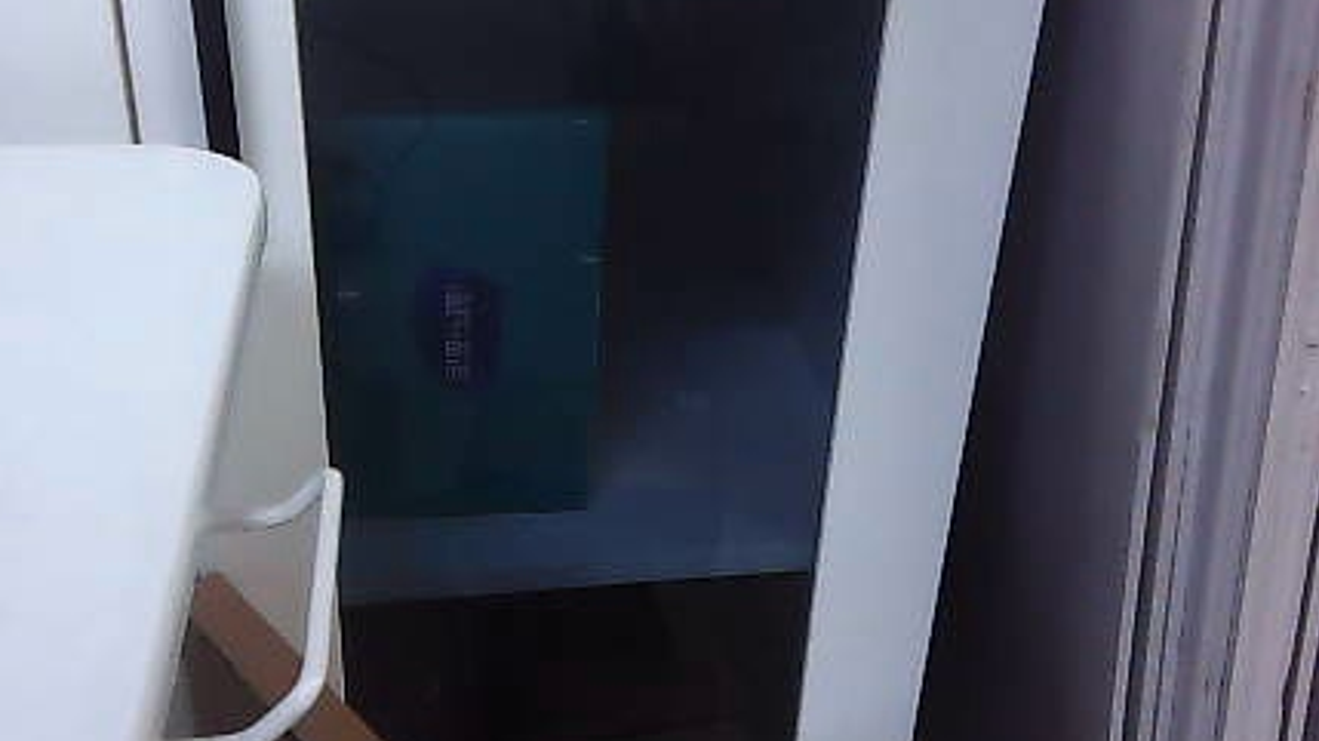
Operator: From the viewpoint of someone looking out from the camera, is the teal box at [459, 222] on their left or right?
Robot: left
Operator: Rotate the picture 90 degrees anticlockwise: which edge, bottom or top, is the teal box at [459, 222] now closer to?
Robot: bottom
